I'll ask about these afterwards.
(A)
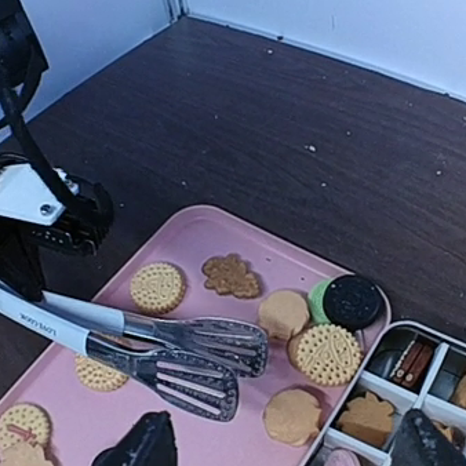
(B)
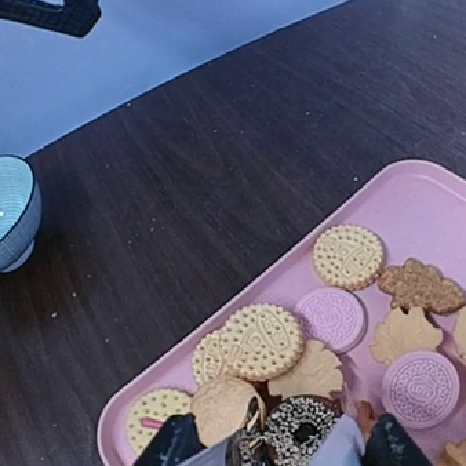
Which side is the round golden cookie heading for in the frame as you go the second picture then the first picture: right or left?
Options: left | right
left
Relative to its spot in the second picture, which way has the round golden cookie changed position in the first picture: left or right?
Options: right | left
left
